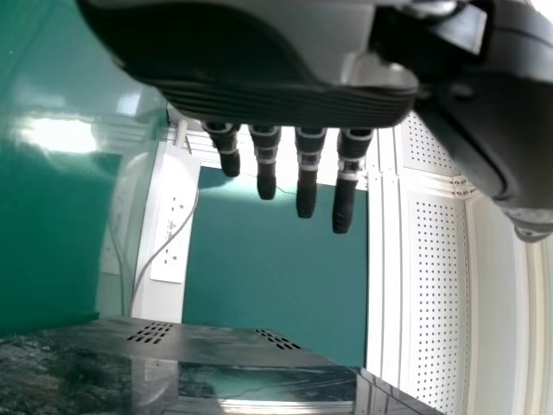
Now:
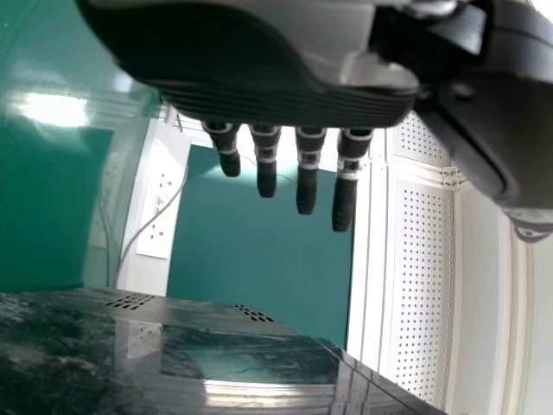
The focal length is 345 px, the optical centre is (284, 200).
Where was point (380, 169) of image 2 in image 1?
[391, 182]
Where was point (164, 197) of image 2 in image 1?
[176, 221]
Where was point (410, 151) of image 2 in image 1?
[420, 163]
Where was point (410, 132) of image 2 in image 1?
[419, 143]
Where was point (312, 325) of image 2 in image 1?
[331, 343]
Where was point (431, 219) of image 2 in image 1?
[444, 229]
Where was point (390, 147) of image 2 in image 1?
[400, 159]
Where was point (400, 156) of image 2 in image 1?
[410, 167]
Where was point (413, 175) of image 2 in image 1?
[424, 187]
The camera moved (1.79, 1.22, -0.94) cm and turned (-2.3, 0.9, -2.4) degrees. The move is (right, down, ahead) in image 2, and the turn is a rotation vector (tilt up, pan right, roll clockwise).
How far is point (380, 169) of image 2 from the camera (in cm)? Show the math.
In image 1: (391, 182)
Lens distortion: small
Corrected for the turn = (391, 182) rotated by (2.3, -0.9, 2.4) degrees = (386, 173)
Shift in x = 386 - 380 = 6 px, too small to triangulate
Depth ≈ 96.1 cm
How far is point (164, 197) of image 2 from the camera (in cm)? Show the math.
In image 1: (176, 221)
Lens distortion: small
Corrected for the turn = (176, 221) rotated by (2.3, -0.9, 2.4) degrees = (170, 203)
Shift in x = 170 - 164 = 6 px, too small to triangulate
Depth ≈ 71.2 cm
